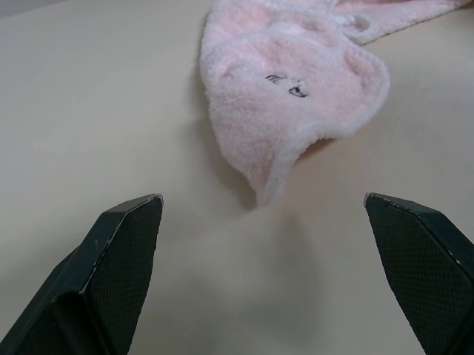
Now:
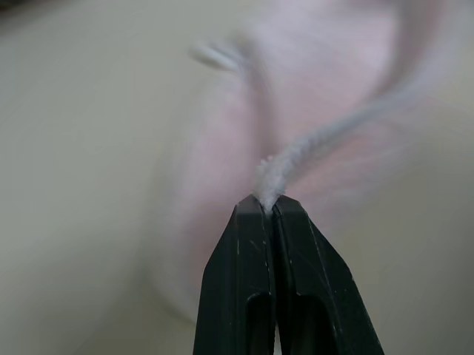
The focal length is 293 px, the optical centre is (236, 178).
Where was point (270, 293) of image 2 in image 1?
on the gripper
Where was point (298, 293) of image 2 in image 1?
on the gripper
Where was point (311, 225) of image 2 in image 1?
on the gripper
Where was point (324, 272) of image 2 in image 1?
on the gripper
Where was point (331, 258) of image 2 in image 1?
on the gripper
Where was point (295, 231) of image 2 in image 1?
on the gripper
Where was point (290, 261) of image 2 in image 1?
on the gripper
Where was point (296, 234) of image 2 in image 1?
on the gripper
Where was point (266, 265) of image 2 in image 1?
on the gripper
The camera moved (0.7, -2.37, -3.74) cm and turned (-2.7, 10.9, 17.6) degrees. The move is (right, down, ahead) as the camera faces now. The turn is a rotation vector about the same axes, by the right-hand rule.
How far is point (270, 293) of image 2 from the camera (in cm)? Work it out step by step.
In image 1: it moves with the camera, so can't triangulate
Estimated depth ~ 5.8 cm
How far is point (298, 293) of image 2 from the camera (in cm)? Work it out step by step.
In image 1: it moves with the camera, so can't triangulate
Estimated depth ~ 5.8 cm
